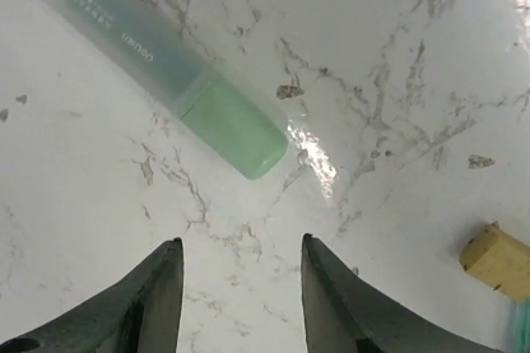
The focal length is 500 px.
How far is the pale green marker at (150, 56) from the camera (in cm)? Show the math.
Actual size ≈ 2.4 cm
Endpoints: (134, 76), (172, 32)
Size in the image = √((172 - 134)² + (76 - 32)²) = 58 px
Depth = focal length × actual size / size in the image = 500 × 2.4 / 58 = 20.7 cm
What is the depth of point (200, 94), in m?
0.203
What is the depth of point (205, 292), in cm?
25.4
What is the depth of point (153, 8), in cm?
19.2
